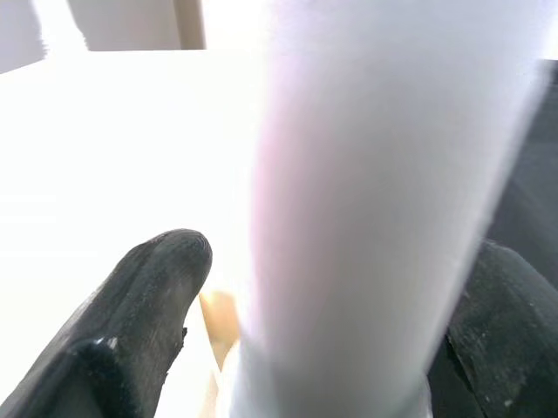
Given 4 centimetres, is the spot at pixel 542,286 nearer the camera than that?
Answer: nope
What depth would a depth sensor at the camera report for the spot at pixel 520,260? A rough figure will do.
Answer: 7 centimetres
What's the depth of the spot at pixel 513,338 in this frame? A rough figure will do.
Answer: 6 centimetres
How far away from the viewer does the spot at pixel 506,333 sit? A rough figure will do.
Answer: 6 centimetres
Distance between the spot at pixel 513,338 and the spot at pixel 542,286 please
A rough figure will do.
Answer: 1 centimetre
